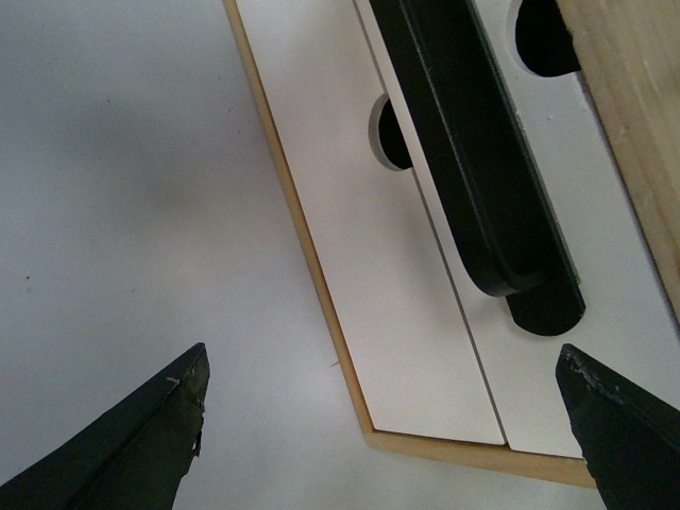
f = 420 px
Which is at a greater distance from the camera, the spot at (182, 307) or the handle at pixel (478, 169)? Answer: The spot at (182, 307)
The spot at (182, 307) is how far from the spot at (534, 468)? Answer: 0.196 m
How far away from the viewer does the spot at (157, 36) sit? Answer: 0.273 m
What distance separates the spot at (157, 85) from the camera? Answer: 0.265 m
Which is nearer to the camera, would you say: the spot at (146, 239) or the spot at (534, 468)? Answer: The spot at (534, 468)
